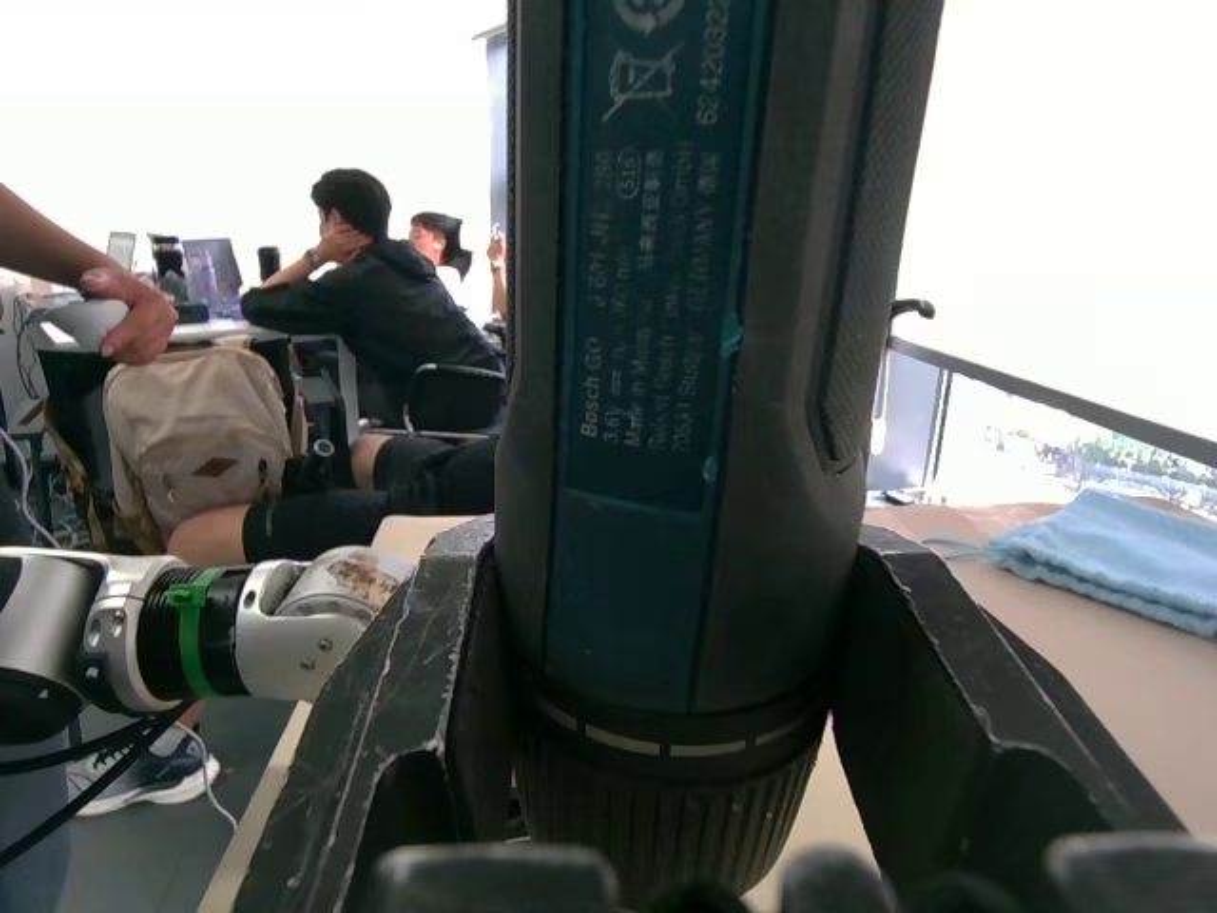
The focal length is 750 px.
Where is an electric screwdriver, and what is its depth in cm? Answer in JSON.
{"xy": [708, 204], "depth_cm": 5.7}
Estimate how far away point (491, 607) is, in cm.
7.5
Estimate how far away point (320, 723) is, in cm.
6.0
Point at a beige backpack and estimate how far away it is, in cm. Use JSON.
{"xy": [200, 442], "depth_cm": 120.4}
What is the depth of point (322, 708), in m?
0.061
